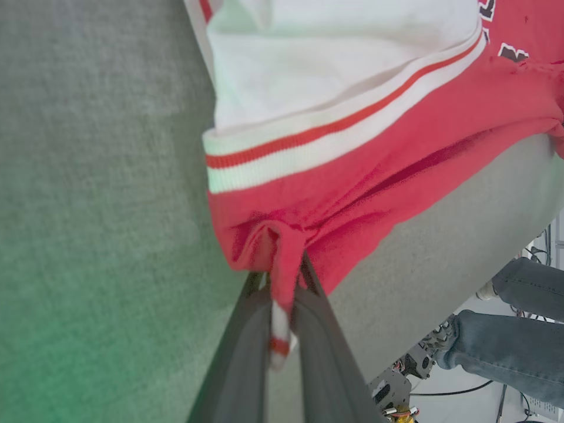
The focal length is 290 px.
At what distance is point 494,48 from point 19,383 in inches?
12.47

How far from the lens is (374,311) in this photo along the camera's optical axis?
0.551 ft

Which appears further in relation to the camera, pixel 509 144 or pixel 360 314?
pixel 509 144

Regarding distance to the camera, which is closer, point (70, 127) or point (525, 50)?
point (70, 127)

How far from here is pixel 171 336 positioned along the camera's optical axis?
0.330 feet

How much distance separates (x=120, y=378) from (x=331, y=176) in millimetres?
105

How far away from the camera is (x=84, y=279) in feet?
0.277

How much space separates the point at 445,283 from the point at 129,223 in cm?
22.1

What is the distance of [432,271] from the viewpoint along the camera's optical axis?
0.201 meters

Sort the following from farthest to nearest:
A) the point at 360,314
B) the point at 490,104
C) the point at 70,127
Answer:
1. the point at 490,104
2. the point at 360,314
3. the point at 70,127

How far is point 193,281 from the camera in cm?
10.3

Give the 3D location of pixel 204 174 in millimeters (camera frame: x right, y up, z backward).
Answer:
(-27, 13, -102)

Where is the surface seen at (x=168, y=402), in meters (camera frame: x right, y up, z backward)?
(-0.042, -0.071, -0.103)

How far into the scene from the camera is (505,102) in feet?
0.696

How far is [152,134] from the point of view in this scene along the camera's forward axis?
92mm

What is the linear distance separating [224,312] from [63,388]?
0.055 m

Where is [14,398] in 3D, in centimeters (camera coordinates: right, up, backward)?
(-7.7, -5.4, -7.7)

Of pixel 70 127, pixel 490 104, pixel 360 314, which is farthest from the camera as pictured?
pixel 490 104

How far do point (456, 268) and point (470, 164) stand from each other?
0.084m

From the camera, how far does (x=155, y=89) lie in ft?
0.300

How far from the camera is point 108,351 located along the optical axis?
0.090 m

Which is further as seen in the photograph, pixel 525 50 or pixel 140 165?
pixel 525 50

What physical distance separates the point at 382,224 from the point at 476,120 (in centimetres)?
11.4
